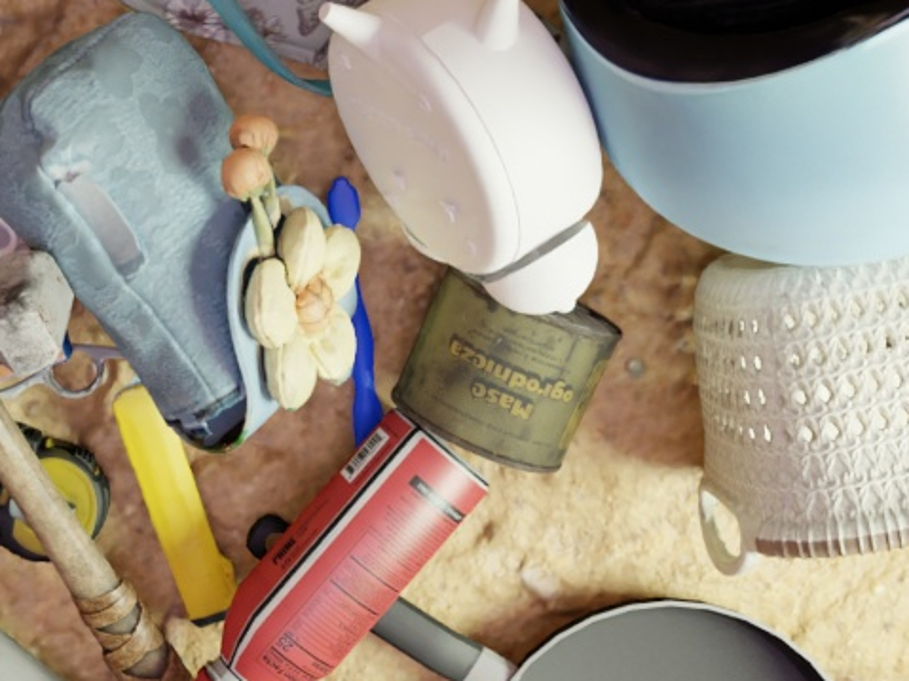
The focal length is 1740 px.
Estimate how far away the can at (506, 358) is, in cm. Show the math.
Edges: (416, 333), (588, 404)
Physical size across the view ≈ 8.8 cm
Size in pixels = √((588 − 416)² + (404 − 333)²) = 186 px
Depth = focal length × physical size ÷ size in pixels = 1740 × 8.8 ÷ 186 = 82.3 cm
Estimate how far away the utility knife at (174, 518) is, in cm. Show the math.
Edges: (129, 384), (220, 621)
Physical size across the view ≈ 12.6 cm
Size in pixels = √((220 − 129)² + (621 − 384)²) = 254 px
Depth = focal length × physical size ÷ size in pixels = 1740 × 12.6 ÷ 254 = 86.3 cm
